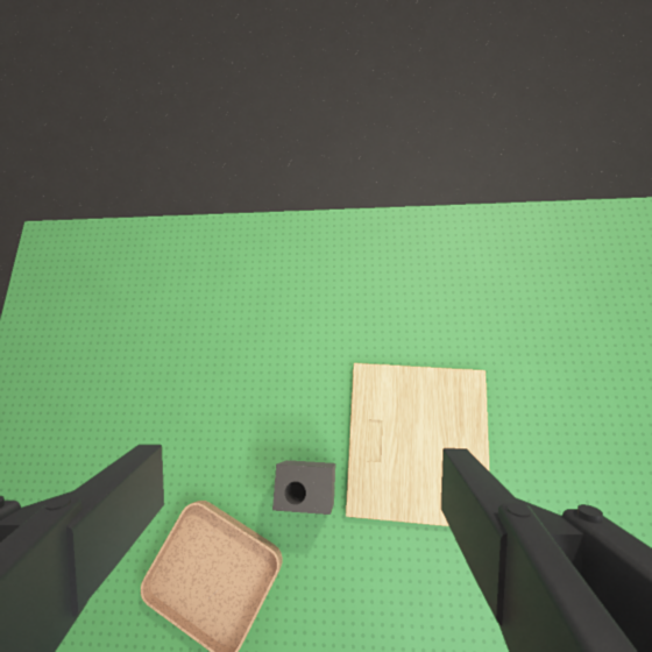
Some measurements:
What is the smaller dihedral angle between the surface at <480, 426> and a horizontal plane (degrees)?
0
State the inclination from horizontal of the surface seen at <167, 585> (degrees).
0
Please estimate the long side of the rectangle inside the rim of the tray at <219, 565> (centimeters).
13
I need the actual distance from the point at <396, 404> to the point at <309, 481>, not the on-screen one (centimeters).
14
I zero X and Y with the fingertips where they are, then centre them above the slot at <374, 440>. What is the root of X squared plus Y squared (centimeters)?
4
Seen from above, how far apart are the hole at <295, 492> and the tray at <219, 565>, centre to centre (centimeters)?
14
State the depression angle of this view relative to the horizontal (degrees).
74
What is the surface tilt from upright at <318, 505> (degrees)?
90
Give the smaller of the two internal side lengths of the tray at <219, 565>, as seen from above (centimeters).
11
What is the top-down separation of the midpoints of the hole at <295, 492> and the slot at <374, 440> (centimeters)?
10
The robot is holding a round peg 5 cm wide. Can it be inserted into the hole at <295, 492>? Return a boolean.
false
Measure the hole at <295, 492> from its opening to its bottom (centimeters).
4
